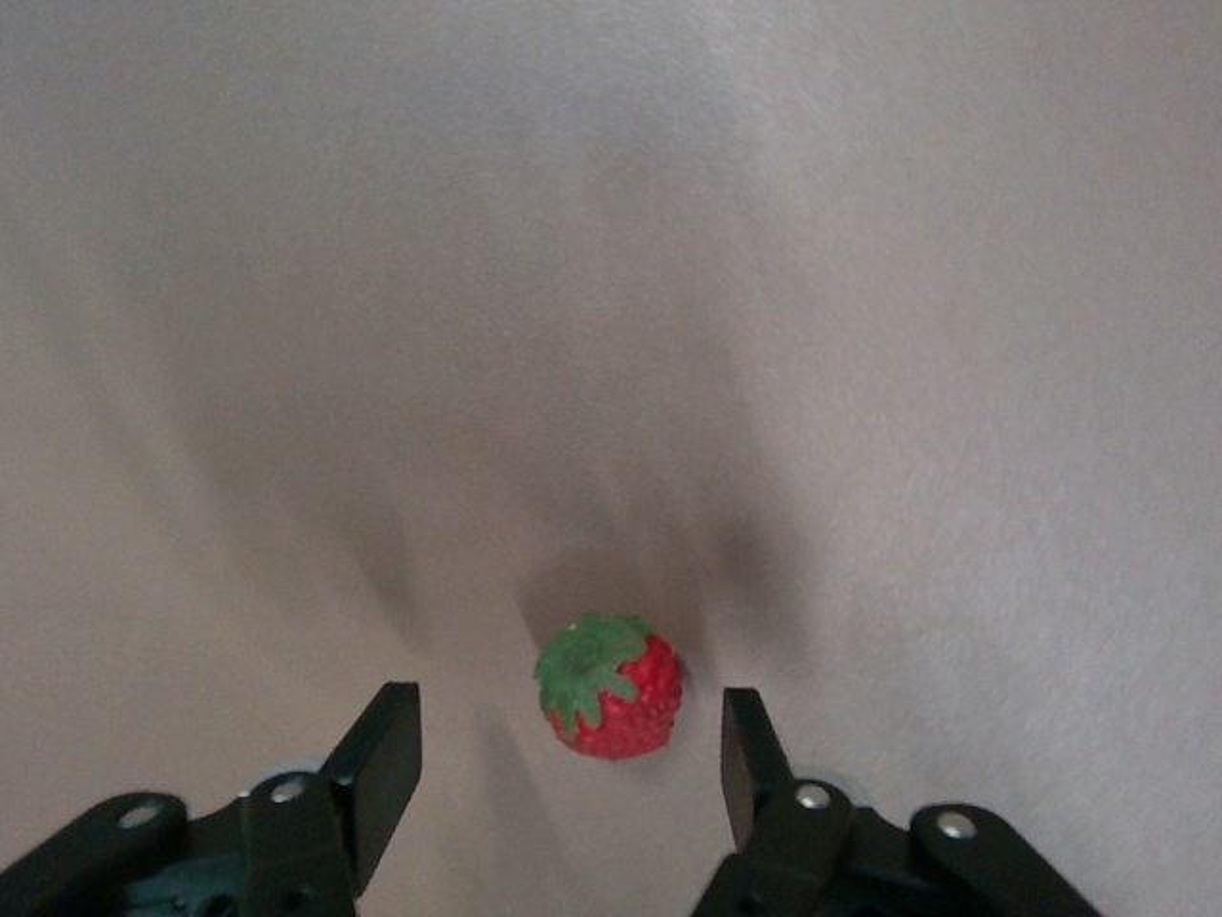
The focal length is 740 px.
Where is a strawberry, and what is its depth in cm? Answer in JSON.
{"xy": [608, 677], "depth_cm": 15.4}
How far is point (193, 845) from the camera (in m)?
0.105
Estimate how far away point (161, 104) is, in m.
0.183
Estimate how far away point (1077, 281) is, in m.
0.151
